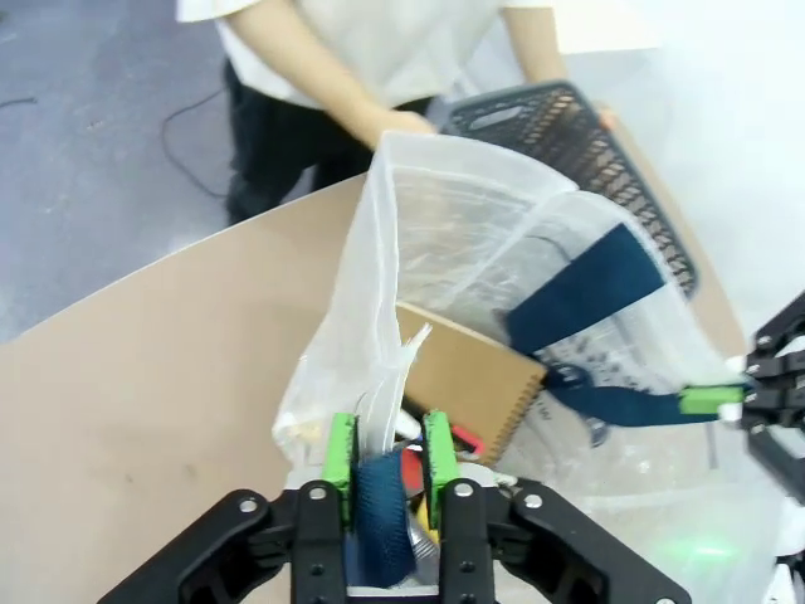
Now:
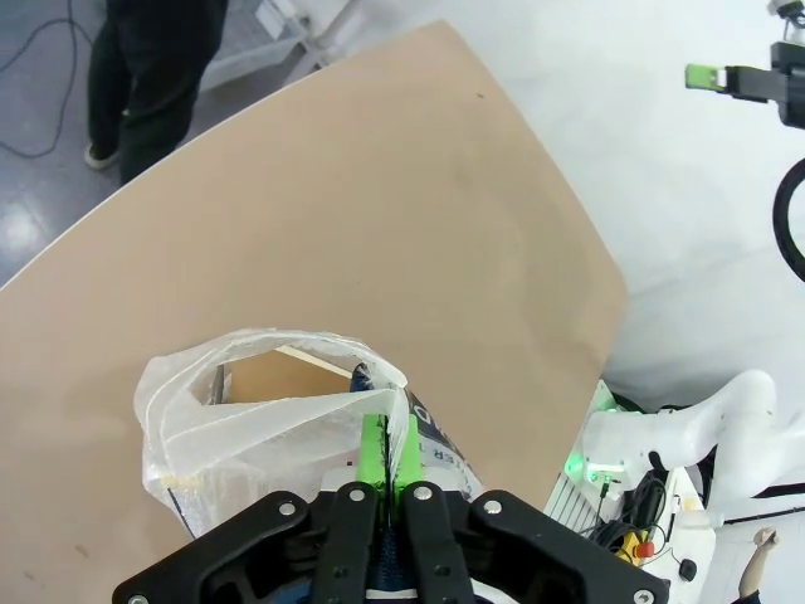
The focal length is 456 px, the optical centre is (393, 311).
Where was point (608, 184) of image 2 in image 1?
[754, 278]
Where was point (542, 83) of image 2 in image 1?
[696, 173]
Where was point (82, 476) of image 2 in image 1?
[216, 407]
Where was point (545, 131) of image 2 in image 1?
[697, 222]
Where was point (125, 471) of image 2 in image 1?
[256, 413]
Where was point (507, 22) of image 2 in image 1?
[664, 111]
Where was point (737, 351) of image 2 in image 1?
out of view
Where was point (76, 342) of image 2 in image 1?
[245, 300]
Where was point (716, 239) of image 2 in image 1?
out of view
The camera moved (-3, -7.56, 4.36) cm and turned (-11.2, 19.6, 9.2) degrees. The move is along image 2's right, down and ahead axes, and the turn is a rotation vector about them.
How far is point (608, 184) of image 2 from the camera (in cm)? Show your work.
Same point in image 1: (754, 278)
Lens distortion: too large to triangulate
Estimated depth ≈ 114.0 cm
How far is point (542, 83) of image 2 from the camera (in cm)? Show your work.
Same point in image 1: (696, 173)
Lens distortion: too large to triangulate
Estimated depth ≈ 107.4 cm
